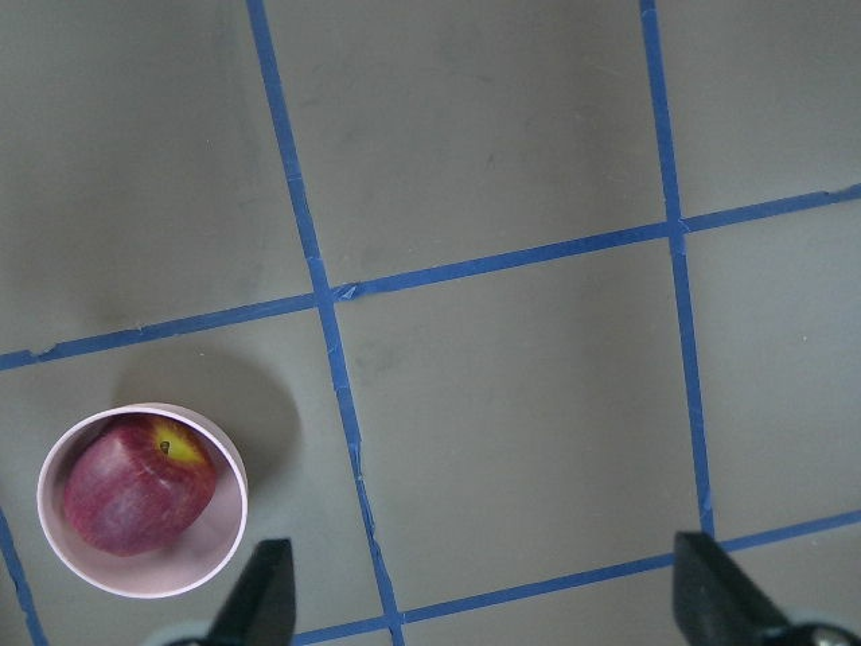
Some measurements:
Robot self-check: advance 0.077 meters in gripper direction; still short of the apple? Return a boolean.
True
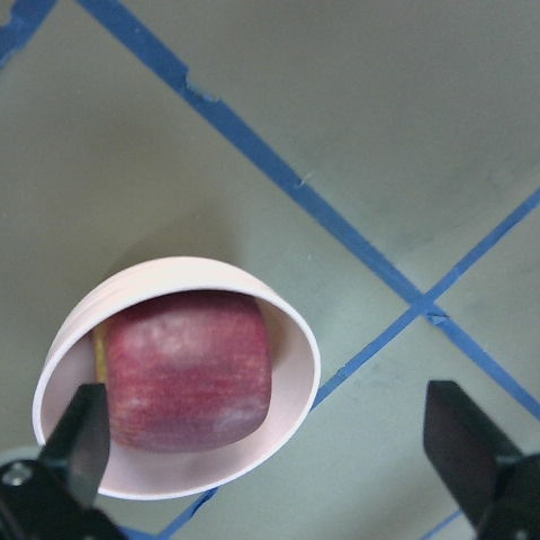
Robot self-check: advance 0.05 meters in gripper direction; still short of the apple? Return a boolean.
False
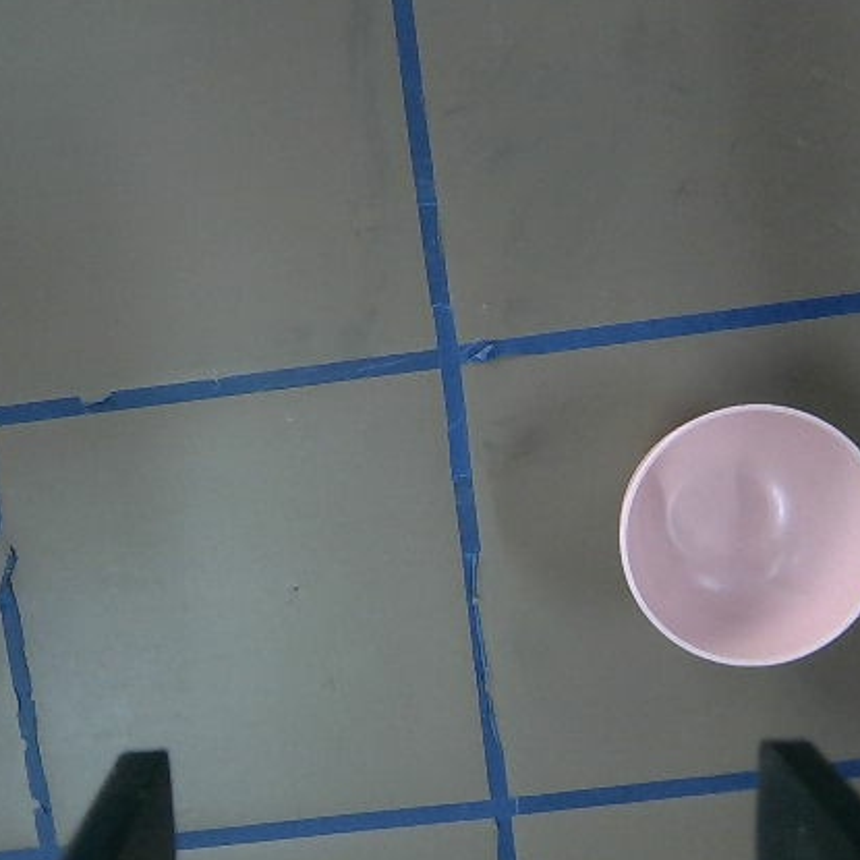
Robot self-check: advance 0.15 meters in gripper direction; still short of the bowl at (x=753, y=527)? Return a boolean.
True
